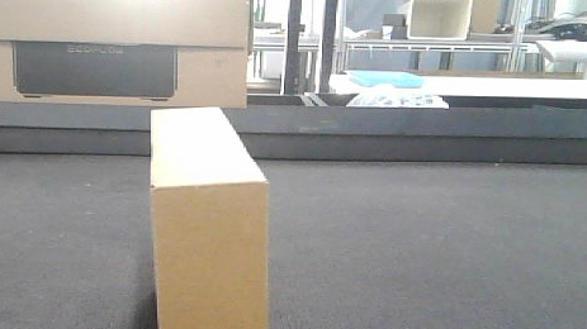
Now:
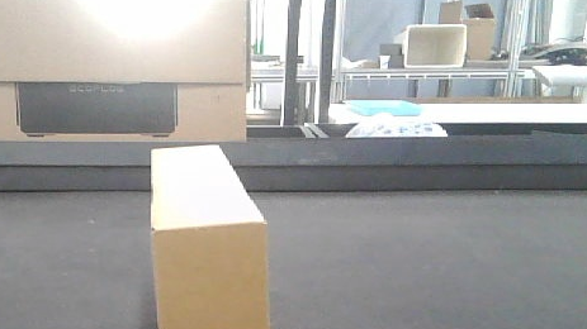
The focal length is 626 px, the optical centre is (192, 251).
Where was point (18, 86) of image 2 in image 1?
[15, 45]
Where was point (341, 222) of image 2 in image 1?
[340, 191]
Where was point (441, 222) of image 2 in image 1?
[440, 193]
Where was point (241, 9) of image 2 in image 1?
out of view
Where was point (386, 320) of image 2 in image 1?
[382, 288]
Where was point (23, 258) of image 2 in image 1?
[18, 220]
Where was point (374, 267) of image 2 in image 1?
[372, 236]
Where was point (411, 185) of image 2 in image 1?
[411, 156]
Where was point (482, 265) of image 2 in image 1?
[480, 236]
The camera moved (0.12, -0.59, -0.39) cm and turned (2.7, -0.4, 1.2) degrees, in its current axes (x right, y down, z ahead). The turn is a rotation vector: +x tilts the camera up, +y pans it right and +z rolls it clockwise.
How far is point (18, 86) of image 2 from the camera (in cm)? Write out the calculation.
In image 1: (15, 45)
Lens distortion: small
Corrected for the turn = (15, 45) rotated by (-2.7, 0.4, -1.2) degrees = (18, 81)
Disparity in y = 81 - 86 = -5 px, too small to triangulate
Estimated depth ≈ 95.9 cm
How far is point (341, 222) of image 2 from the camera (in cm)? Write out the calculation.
In image 1: (340, 191)
Lens distortion: small
Corrected for the turn = (340, 191) rotated by (-2.7, 0.4, -1.2) degrees = (343, 217)
Disparity in y = 217 - 222 = -5 px, too small to triangulate
Estimated depth ≈ 81.6 cm
